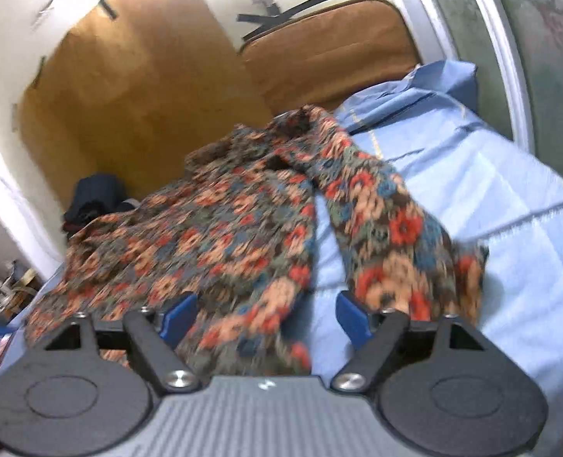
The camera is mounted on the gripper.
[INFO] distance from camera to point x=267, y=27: 53 centimetres
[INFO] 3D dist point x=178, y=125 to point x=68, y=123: 37 centimetres
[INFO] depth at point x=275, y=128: 54 centimetres
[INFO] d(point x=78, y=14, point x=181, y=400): 89 centimetres
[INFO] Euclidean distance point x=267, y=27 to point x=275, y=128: 26 centimetres
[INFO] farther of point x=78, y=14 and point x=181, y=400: point x=78, y=14
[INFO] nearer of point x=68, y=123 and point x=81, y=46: point x=81, y=46
